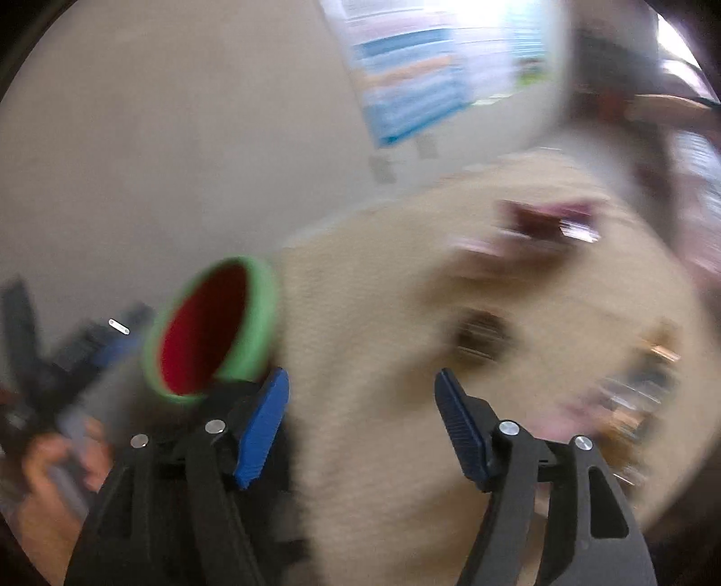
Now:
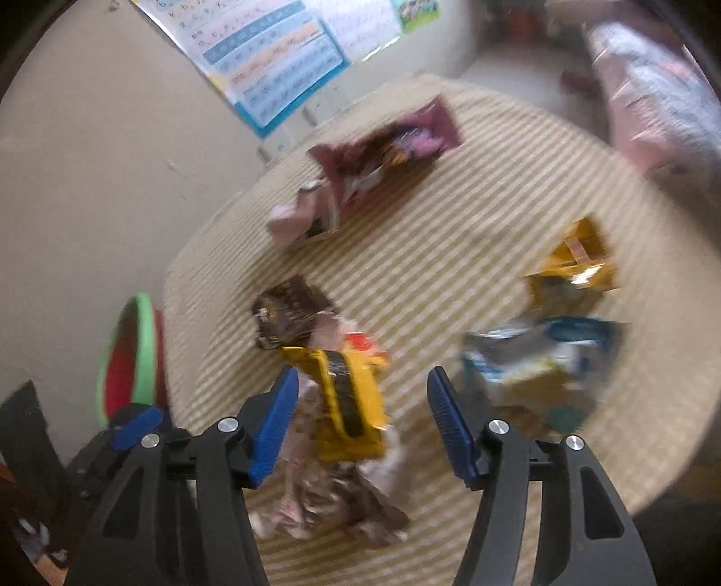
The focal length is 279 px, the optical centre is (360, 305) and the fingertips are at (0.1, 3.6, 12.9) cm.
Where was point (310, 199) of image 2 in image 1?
[507, 245]
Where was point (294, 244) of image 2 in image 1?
[474, 276]
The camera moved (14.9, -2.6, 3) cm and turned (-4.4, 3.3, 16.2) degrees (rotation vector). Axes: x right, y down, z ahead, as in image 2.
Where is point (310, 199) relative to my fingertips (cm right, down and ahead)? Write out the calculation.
Match in image 1: (507, 245)
Lens distortion: too large to triangulate
Estimated depth ≈ 21.4 cm
Right of the camera ≈ -4.1 cm
Down from the camera ≈ -8.7 cm
From the fingertips = (right, down, depth) - fingertips = (-4.1, -8.7, 21.4) - (0.1, 3.6, 12.9) = (-4.2, -12.3, 8.5) cm
Would closing now pinch that exact spot? no
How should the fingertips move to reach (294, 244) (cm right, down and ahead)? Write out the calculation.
Match in image 1: (474, 276)
Lens distortion: too large to triangulate
Estimated depth ≈ 24.2 cm
Right of the camera ≈ -6.0 cm
Down from the camera ≈ -5.4 cm
From the fingertips = (right, down, depth) - fingertips = (-6.0, -5.4, 24.2) - (0.1, 3.6, 12.9) = (-6.1, -9.0, 11.3) cm
Would closing now pinch that exact spot? no
